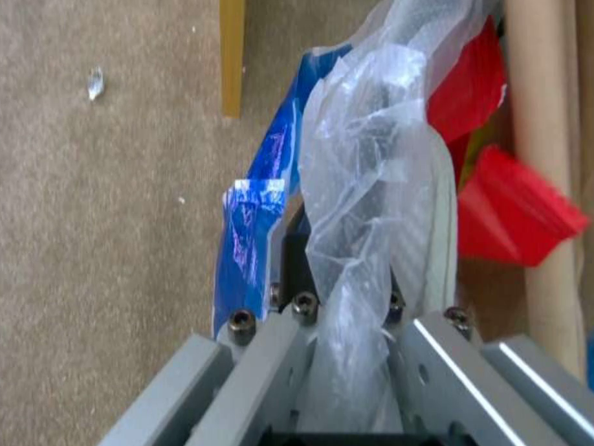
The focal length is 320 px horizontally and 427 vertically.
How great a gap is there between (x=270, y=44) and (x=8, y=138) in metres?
0.353

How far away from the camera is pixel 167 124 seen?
420mm

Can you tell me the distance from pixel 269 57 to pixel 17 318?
39.5cm

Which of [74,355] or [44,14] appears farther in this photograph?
[44,14]

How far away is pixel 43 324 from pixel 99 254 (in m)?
0.074

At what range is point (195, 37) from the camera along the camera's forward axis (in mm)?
470

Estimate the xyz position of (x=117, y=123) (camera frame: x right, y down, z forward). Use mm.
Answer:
(-231, -96, 408)

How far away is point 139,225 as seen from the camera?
374mm

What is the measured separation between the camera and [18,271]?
0.339 m

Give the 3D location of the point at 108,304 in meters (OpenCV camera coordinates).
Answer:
(-0.206, 0.067, 0.344)

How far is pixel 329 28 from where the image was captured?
0.524 m

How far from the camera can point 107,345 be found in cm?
33.2

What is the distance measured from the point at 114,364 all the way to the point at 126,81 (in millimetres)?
276

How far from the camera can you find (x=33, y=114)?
0.394 metres

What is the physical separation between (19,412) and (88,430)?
0.066 m

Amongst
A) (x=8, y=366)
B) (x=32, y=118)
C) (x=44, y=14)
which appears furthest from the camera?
(x=44, y=14)

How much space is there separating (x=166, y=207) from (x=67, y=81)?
19.1cm

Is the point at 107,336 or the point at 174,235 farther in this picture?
the point at 174,235

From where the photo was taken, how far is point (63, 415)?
1.012 feet

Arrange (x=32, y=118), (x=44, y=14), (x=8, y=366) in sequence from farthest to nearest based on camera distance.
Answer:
(x=44, y=14) > (x=32, y=118) > (x=8, y=366)

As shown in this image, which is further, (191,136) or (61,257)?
(191,136)

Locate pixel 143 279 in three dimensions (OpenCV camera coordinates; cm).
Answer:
(-17.3, 4.8, 35.8)

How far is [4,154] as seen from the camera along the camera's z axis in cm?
37.3
